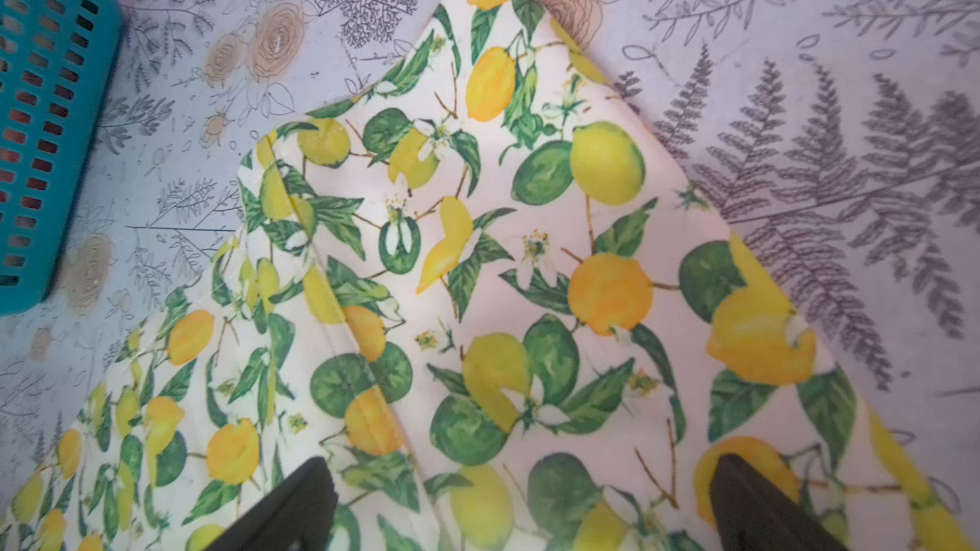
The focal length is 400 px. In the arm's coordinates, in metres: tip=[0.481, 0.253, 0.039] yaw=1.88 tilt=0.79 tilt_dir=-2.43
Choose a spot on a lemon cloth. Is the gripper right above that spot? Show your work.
Lemon cloth: pixel (481, 313)
Spot straight below the gripper: (542, 464)
Error right in the picture: about -0.020 m
Error up in the picture: about 0.040 m
Picture right, in the arm's axes = (cos(yaw), sin(yaw)) = (cos(1.88), sin(1.88)) = (-0.304, 0.953)
Picture up, in the arm's axes = (-sin(yaw), cos(yaw)) = (-0.953, -0.304)
Move = error right * picture right + error up * picture up = -0.020 * (-0.304, 0.953) + 0.040 * (-0.953, -0.304) = (-0.032, -0.031) m
Target = tip + move = (0.481, 0.253) + (-0.032, -0.031) = (0.449, 0.222) m
Length of the move = sqrt((-0.032)^2 + (-0.031)^2) = 0.045 m
Lined up (within 0.02 m)? 0.045 >= 0.02, so no
